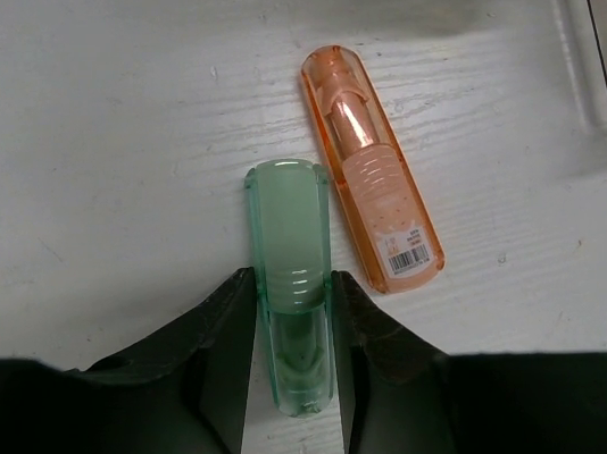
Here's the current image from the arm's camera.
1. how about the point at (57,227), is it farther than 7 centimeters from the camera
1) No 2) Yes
2)
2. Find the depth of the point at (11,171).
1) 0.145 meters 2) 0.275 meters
1)
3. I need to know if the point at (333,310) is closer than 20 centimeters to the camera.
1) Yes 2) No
1)
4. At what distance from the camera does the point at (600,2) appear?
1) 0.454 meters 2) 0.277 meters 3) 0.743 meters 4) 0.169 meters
4)
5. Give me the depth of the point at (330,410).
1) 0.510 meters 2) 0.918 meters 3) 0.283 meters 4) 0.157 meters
4)
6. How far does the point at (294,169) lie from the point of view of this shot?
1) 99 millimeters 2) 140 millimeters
2)
